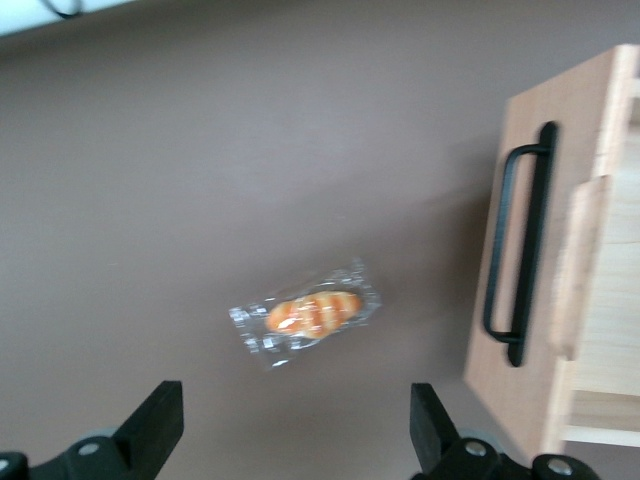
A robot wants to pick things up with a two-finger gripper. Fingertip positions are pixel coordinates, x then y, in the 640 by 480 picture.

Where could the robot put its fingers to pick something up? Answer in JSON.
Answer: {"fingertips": [[313, 284], [313, 340]]}

